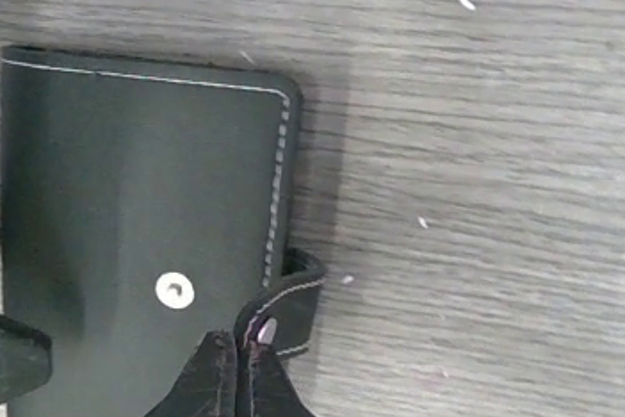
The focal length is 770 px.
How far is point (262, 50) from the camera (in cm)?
18.1
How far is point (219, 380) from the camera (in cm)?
11.9
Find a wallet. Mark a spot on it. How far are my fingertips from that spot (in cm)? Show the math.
Where the fingertips would meet: pixel (237, 359), depth ≈ 14.9 cm
Wallet: pixel (146, 143), depth ≈ 17.9 cm
Forward = object depth - fingertip depth = 17.9 - 14.9 = 3.0 cm
Right of the fingertips ≈ -2.2 cm
Down from the fingertips ≈ -4.7 cm
Straight-line distance = √(forward² + right² + down²) = √(3.0² + (-2.2)² + (-4.7)²) = 6.0 cm
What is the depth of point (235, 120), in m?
0.17
